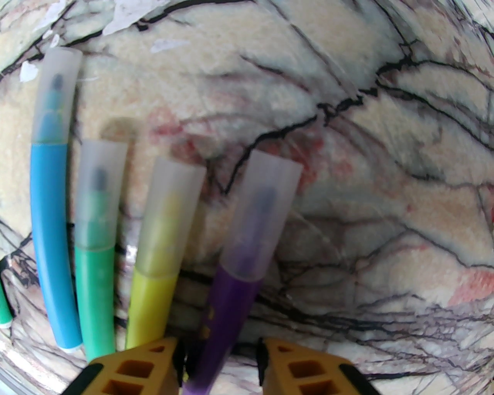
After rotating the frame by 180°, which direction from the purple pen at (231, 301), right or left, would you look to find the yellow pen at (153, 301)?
right
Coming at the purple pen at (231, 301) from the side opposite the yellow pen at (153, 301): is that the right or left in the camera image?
right
